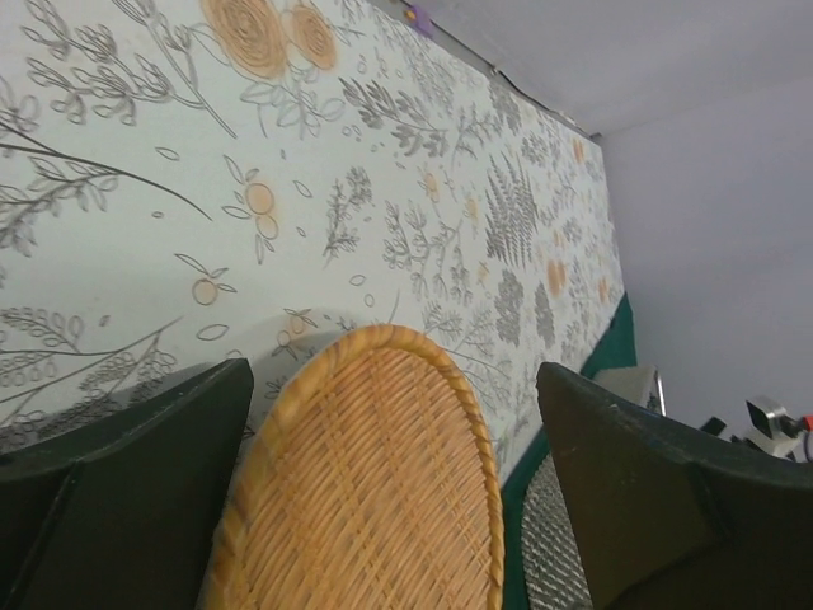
Distance, please: fingertips to the round orange woven basket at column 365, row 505. Measure in cm. Reply in plain English.
Answer:
The round orange woven basket is 6.3 cm away.
